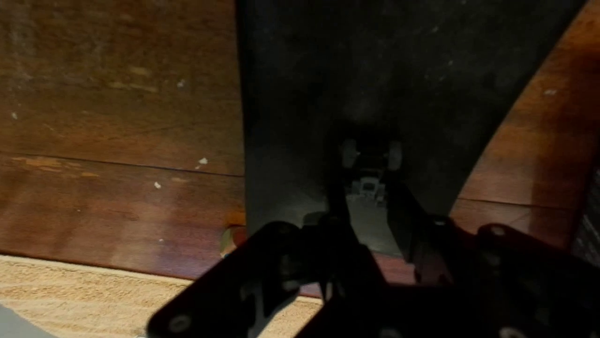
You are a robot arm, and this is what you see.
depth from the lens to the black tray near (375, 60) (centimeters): 12.9
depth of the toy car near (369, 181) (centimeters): 15.3
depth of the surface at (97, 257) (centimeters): 28.6
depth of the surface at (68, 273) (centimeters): 30.4
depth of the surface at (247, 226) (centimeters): 22.2
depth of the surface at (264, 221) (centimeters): 21.1
